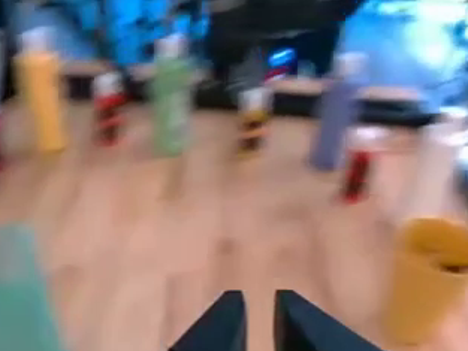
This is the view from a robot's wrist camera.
### In a frame centered on the yellow bottle seen at (38, 58) with image x pointing right, is the x coordinate of the small purple bottle seen at (340, 99) negative or positive?
positive

### A point one quarter of the way from the yellow bottle seen at (38, 58) toward the small purple bottle seen at (340, 99) lies on which side of the yellow bottle seen at (38, 58), left or right?
right

